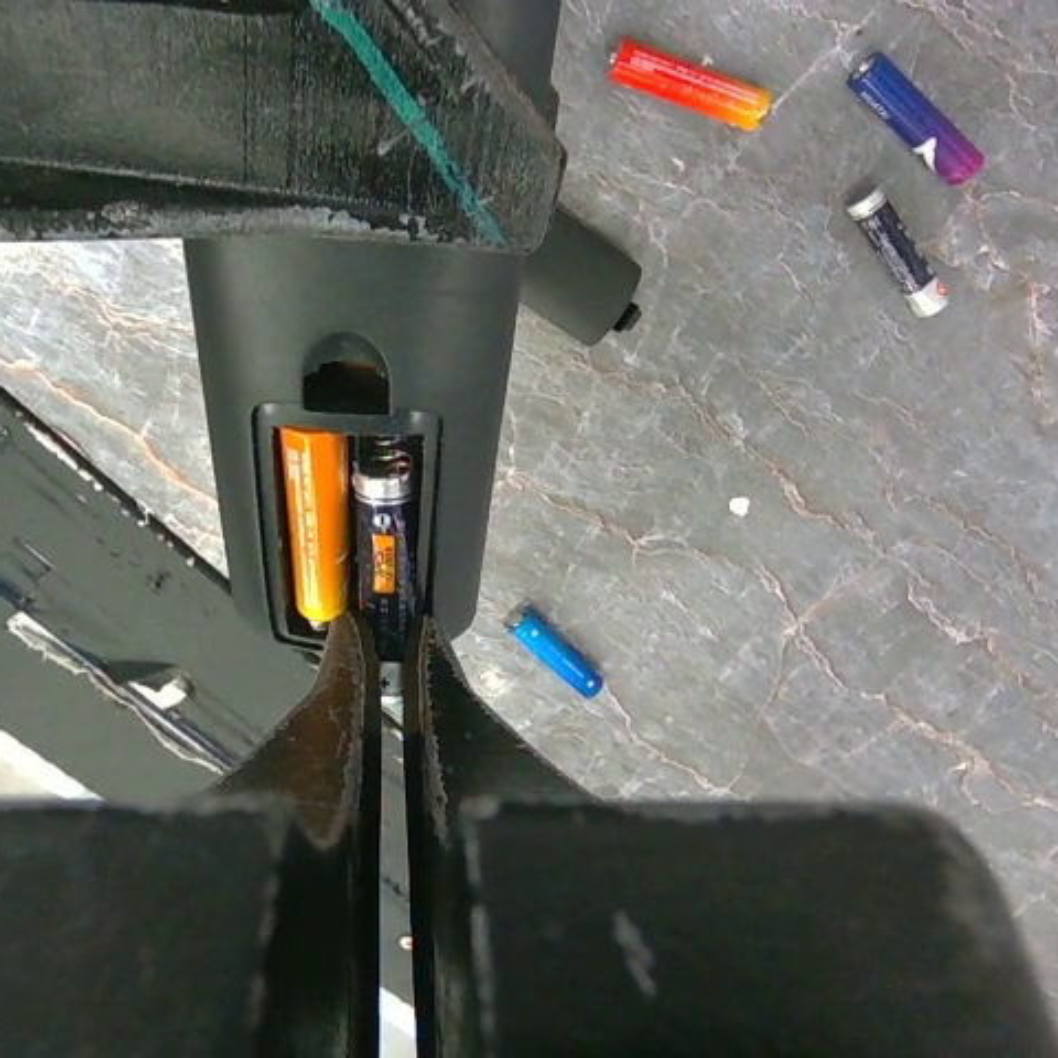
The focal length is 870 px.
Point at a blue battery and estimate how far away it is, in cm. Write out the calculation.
Pixel: (530, 627)
Endpoints: (513, 612), (598, 689)
Size in pixels = √((598 − 513)² + (689 − 612)²) = 115 px
Physical size ≈ 4.2 cm
Depth = focal length × physical size / size in pixels = 870 × 4.2 / 115 = 31.8 cm
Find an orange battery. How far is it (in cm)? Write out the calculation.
Pixel: (642, 67)
Endpoints: (614, 57), (765, 113)
Size in pixels = √((765 − 614)² + (113 − 57)²) = 161 px
Physical size ≈ 4.3 cm
Depth = focal length × physical size / size in pixels = 870 × 4.3 / 161 = 23.2 cm
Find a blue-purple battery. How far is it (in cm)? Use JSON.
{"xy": [882, 87], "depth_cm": 22.2}
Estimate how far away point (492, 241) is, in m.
0.099
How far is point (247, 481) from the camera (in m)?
0.131
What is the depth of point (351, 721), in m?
0.098
